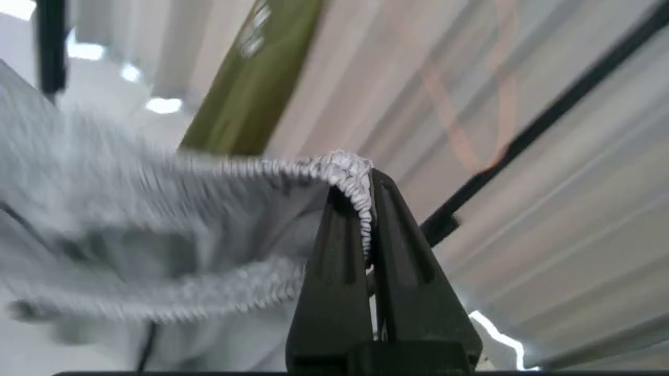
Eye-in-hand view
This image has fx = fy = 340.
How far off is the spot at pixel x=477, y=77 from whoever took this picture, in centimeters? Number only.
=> 101.0
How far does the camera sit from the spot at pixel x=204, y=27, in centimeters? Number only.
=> 126.7
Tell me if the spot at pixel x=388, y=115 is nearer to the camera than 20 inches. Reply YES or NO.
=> NO
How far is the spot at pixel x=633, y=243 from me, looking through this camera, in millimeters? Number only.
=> 1114
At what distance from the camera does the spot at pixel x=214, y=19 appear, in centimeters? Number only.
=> 122.9
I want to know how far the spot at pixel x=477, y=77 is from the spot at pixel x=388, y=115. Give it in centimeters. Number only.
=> 29.8
